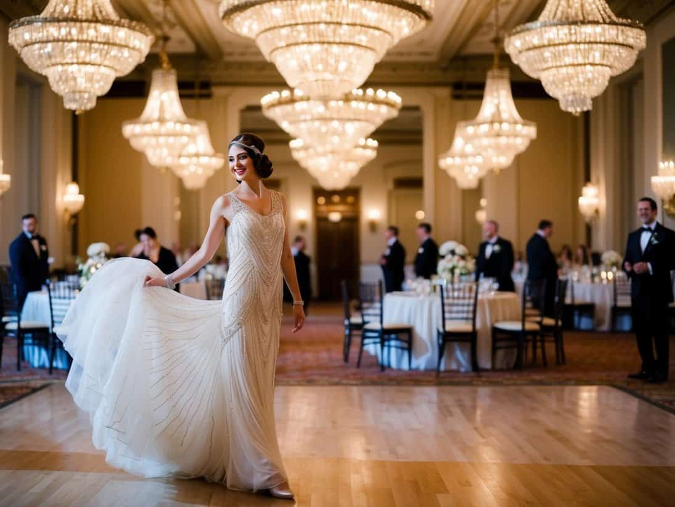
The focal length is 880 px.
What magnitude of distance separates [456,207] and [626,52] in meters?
9.00

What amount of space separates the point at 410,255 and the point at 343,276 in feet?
6.91

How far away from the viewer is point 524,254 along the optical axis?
56.6 feet

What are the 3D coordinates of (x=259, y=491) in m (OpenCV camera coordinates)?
(-0.38, 1.17, 4.29)

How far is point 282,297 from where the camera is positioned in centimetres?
456

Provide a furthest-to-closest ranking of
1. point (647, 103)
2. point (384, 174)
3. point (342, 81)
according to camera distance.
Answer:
point (384, 174), point (647, 103), point (342, 81)

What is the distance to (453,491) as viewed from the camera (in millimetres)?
4431

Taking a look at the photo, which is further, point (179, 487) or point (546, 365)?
point (546, 365)

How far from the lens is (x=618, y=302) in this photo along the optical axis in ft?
43.7

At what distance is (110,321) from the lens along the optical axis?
452cm

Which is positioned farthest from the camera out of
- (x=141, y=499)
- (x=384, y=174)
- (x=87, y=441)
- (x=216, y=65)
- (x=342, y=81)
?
(x=384, y=174)

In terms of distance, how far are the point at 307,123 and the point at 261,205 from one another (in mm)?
7216

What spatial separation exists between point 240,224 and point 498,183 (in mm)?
13624

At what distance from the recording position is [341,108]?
1125 centimetres

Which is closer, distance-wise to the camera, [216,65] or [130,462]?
[130,462]

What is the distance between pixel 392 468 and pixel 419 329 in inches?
178

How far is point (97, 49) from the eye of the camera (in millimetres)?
8372

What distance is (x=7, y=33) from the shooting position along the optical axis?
41.3 feet

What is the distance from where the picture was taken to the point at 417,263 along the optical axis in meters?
12.9

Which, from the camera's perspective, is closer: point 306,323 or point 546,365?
point 546,365

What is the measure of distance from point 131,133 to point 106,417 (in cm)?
863

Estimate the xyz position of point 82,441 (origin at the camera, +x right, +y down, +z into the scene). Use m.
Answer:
(-1.63, 1.20, 5.58)

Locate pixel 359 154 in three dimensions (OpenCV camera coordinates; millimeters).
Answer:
(365, -1670, 14855)
